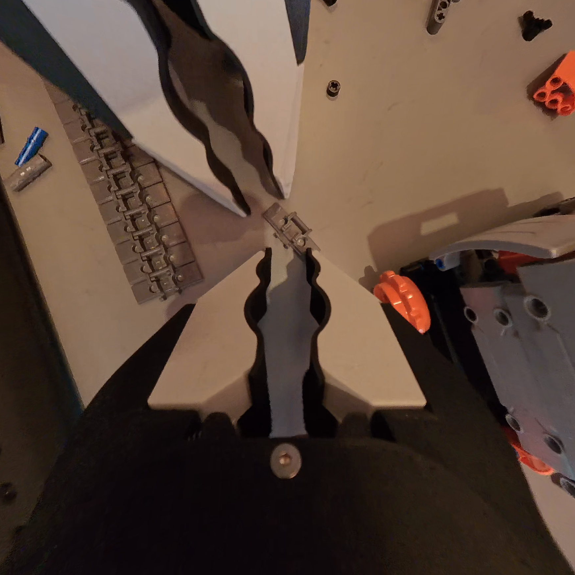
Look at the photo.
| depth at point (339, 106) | 0.16 m |
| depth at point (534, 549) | 0.04 m |
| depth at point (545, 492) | 0.17 m |
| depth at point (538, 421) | 0.10 m |
